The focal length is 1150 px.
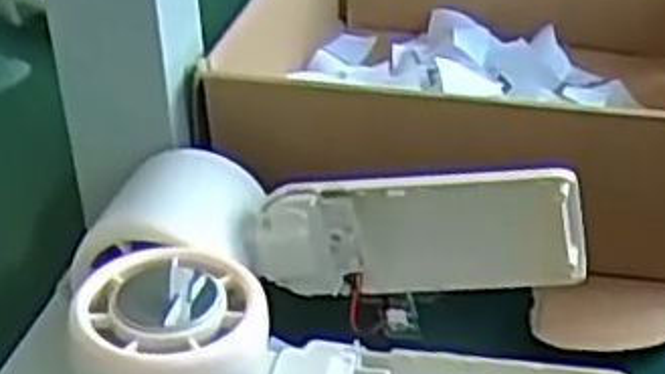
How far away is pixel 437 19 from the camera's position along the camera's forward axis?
1.918 feet

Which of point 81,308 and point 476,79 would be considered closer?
point 81,308

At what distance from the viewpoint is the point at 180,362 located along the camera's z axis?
12.79 inches

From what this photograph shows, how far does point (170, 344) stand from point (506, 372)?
10.4 cm

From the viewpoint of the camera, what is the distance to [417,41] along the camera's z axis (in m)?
0.590

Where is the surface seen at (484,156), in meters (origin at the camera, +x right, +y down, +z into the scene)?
(0.055, -0.011, 0.413)

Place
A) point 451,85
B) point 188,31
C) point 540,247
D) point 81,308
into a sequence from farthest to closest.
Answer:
point 451,85, point 188,31, point 540,247, point 81,308

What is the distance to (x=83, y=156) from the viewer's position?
43.8 centimetres

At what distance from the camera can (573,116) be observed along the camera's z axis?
1.291 feet

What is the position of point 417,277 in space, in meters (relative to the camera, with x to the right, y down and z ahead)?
(0.029, 0.031, 0.393)

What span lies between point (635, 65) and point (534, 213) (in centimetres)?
22.1

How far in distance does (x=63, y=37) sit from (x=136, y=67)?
0.087 feet

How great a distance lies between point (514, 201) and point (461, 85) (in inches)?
6.79

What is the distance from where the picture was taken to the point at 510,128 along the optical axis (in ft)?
1.319

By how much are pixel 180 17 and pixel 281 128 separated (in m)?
0.052

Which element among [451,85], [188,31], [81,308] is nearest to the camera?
[81,308]

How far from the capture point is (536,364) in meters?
0.355

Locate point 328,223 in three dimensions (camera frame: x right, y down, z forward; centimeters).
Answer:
(-0.1, 1.2, 39.3)

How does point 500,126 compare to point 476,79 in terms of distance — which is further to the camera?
point 476,79

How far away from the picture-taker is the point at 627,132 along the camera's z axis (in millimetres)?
391

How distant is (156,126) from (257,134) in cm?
3.6

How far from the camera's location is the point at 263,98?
1.372 ft

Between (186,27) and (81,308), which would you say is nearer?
(81,308)
